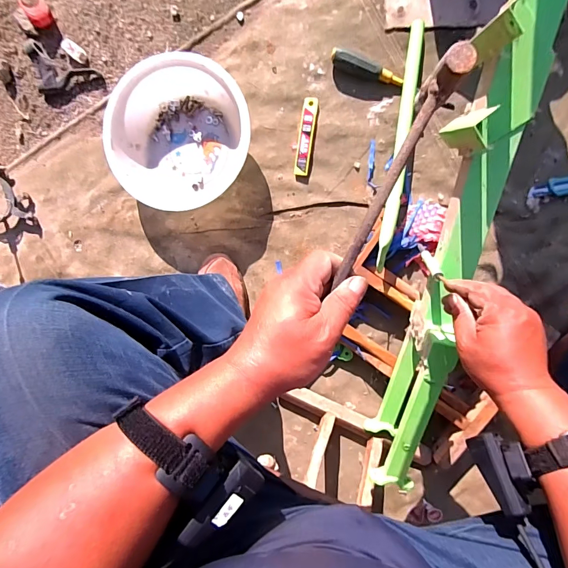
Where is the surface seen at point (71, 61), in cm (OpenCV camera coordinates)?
(-39.5, -41.3, 72.7)

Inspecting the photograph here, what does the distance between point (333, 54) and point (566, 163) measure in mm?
442

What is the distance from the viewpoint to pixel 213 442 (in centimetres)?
26.3

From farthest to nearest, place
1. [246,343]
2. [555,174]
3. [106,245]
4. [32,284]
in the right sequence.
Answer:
[106,245] → [555,174] → [32,284] → [246,343]

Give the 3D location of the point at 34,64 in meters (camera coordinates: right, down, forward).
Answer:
(-0.460, -0.402, 0.723)

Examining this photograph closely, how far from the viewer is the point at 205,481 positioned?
27.0 cm

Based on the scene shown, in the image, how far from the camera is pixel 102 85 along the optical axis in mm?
731

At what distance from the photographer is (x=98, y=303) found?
327mm

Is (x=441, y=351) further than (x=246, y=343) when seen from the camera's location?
Yes

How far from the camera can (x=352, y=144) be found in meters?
0.683

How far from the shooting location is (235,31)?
27.47 inches

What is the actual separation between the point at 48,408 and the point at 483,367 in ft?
1.216

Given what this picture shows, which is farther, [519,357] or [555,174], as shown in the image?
[555,174]

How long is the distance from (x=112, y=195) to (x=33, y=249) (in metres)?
0.199

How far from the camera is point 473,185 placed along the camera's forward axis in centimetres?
44.8

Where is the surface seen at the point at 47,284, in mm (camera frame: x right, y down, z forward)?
(-201, 1, 322)

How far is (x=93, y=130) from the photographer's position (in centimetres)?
73.4

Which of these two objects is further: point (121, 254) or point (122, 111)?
point (121, 254)

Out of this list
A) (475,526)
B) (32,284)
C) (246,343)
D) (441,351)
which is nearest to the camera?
(246,343)

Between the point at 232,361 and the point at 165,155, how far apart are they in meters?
0.557

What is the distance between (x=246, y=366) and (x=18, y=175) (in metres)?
0.730

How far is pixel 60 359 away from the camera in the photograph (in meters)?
0.280

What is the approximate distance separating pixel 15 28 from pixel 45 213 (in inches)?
13.18
